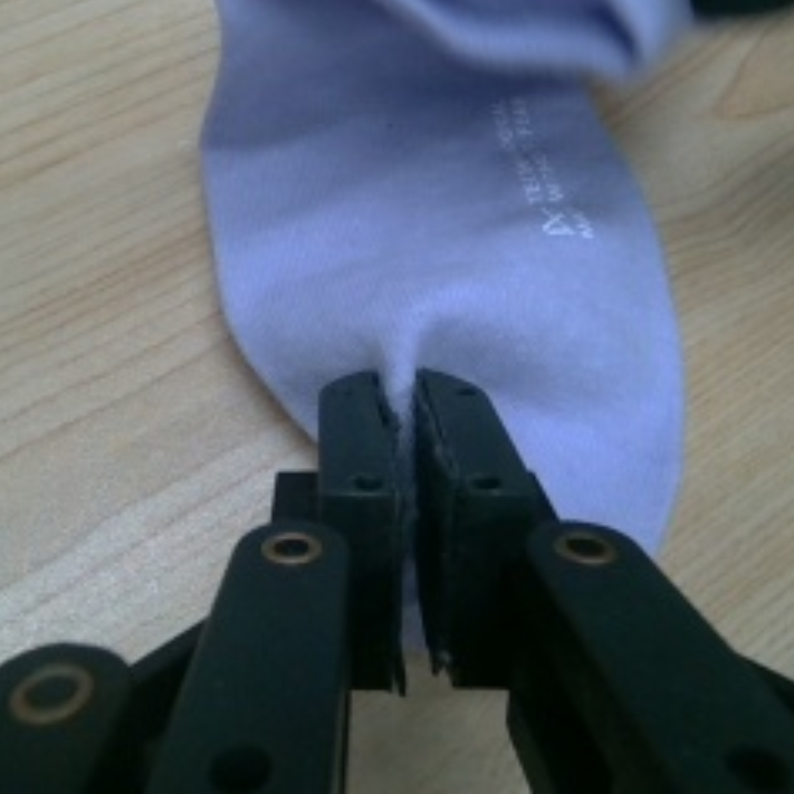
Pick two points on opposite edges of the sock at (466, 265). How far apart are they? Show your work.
True span ≈ 7.5 cm
Edges: (220, 262), (662, 269)
Apparent span = √((662 - 220)² + (269 - 262)²) = 442 px
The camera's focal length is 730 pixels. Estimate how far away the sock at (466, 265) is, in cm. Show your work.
Distance from the camera = focal length · true span / apparent span = 730 · 7.5 / 442 = 12.4 cm
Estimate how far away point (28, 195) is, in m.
0.136
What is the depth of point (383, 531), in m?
0.074
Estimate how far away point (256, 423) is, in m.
0.120
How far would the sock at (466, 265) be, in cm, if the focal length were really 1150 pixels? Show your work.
Distance from the camera = focal length · true span / apparent span = 1150 · 7.5 / 442 = 19.5 cm
